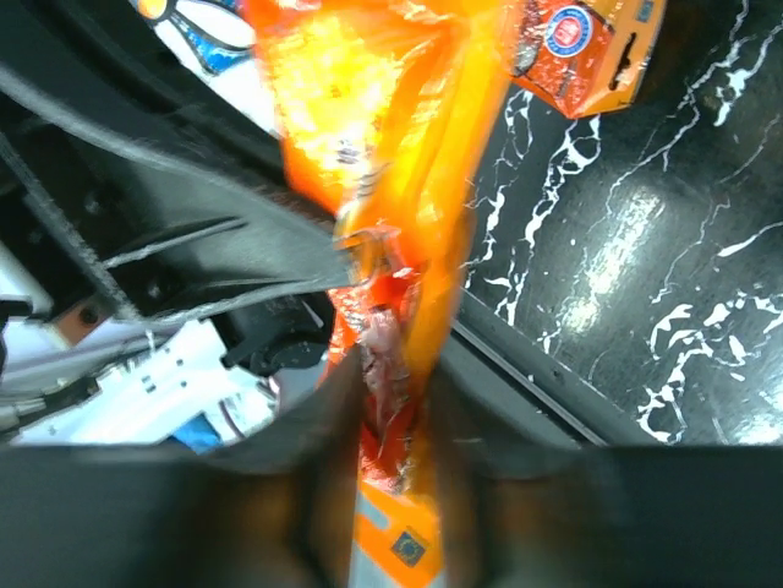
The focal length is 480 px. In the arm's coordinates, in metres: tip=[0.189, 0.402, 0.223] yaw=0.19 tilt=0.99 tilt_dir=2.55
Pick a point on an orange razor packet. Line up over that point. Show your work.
Orange razor packet: at (582, 49)
Where the gripper would land: (651, 272)
Error right in the image ~ -0.038 m
Error up in the image ~ 0.124 m
Image right, in the arm's axes = (cos(yaw), sin(yaw)) = (cos(0.19), sin(0.19)) = (0.982, 0.189)
Image up, in the arm's axes = (-sin(yaw), cos(yaw)) = (-0.189, 0.982)
Move = error right * image right + error up * image up = -0.038 * (0.982, 0.189) + 0.124 * (-0.189, 0.982) = (-0.061, 0.115) m
Goal = tip + move = (0.189, 0.402) + (-0.061, 0.115) = (0.128, 0.517) m
Length of the move = sqrt((-0.061)**2 + 0.115**2) = 0.130 m
Lined up already (within 0.02 m)? 0.130 >= 0.02, so no
